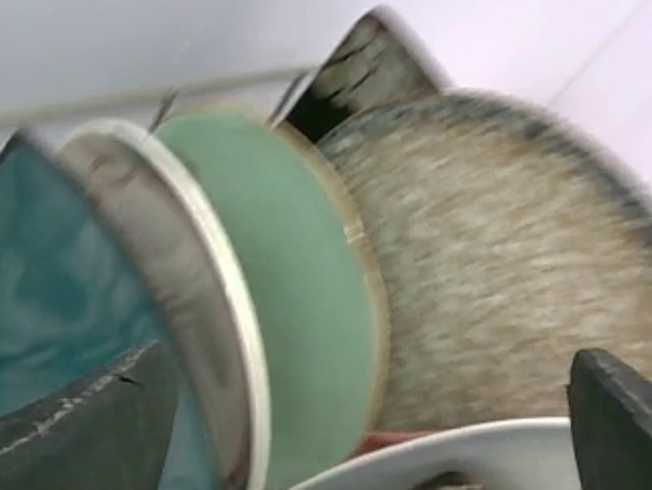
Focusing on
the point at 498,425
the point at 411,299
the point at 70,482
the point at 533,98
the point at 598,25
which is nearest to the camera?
the point at 70,482

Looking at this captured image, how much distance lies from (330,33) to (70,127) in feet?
0.539

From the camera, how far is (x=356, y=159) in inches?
16.10

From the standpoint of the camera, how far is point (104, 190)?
0.360m

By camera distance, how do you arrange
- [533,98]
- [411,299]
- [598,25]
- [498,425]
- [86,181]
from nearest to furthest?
[498,425]
[86,181]
[411,299]
[598,25]
[533,98]

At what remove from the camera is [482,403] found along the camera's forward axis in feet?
1.256

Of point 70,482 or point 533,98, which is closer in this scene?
point 70,482

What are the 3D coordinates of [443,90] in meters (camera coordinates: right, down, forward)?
(0.058, -0.075, 0.389)

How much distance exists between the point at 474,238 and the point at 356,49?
132 mm

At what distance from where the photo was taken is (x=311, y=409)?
37.2 cm

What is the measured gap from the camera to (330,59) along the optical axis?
45.1cm

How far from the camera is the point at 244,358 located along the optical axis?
11.68 inches

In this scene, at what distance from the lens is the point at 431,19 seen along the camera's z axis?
1.770ft

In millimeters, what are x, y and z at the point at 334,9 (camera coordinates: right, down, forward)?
(6, -136, 468)

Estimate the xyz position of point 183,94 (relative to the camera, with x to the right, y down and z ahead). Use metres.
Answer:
(-0.076, -0.082, 0.446)

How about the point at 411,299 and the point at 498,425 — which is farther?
the point at 411,299

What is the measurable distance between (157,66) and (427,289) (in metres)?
0.181

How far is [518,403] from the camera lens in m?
0.369

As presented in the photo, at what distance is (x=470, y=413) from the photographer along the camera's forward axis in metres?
0.388

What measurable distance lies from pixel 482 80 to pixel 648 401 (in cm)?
58.8

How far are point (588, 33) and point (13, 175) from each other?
0.533 metres

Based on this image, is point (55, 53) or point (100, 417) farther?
point (55, 53)

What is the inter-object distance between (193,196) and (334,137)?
0.120 metres
